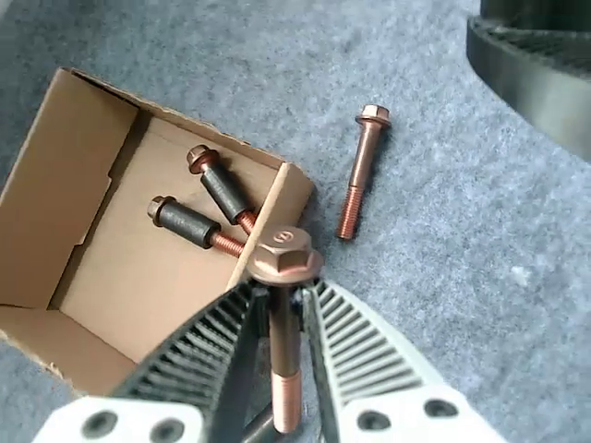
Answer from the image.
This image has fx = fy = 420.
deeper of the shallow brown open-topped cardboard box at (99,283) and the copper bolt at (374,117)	the shallow brown open-topped cardboard box
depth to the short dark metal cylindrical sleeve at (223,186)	24cm
